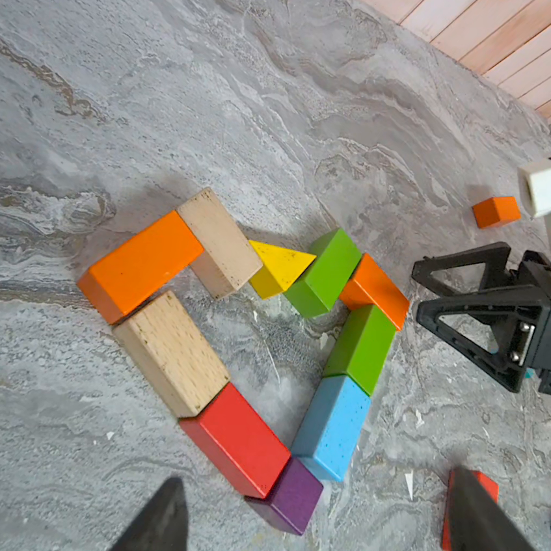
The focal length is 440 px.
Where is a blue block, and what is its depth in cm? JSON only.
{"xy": [327, 436], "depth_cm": 27.8}
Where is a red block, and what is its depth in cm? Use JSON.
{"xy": [228, 431], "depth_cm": 24.1}
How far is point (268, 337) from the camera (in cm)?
30.5
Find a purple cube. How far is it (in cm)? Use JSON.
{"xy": [288, 507], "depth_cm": 25.0}
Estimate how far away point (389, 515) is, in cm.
32.6
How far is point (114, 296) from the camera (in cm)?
22.2
